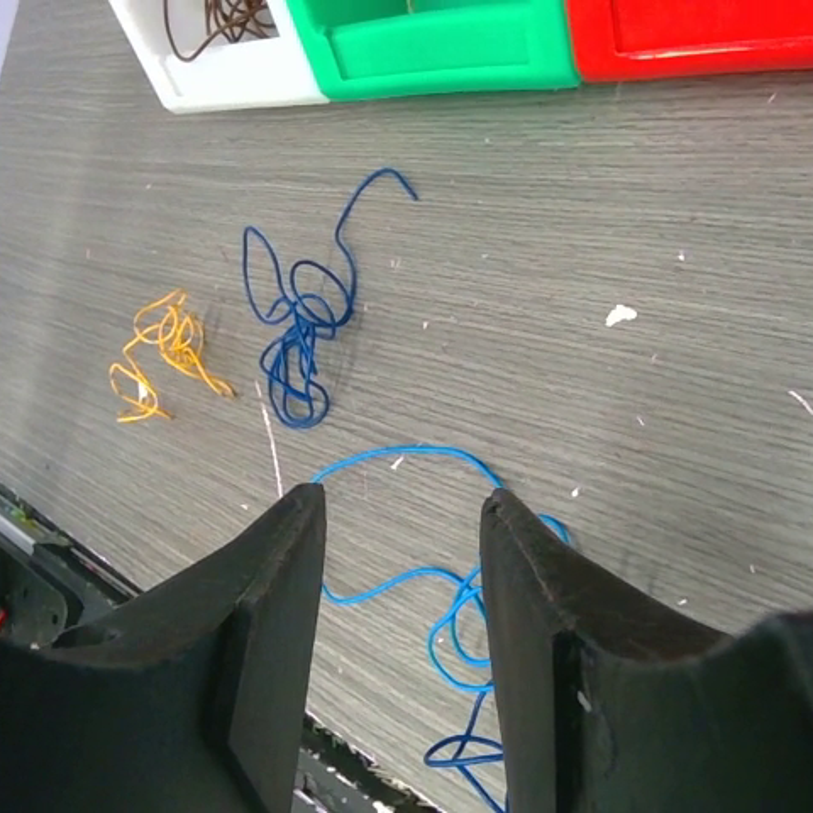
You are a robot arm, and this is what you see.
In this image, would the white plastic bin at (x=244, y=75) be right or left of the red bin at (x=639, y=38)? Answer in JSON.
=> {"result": "left"}
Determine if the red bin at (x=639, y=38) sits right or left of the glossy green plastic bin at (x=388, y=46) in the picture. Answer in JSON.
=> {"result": "right"}
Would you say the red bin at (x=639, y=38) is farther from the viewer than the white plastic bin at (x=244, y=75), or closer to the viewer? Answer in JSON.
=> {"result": "closer"}
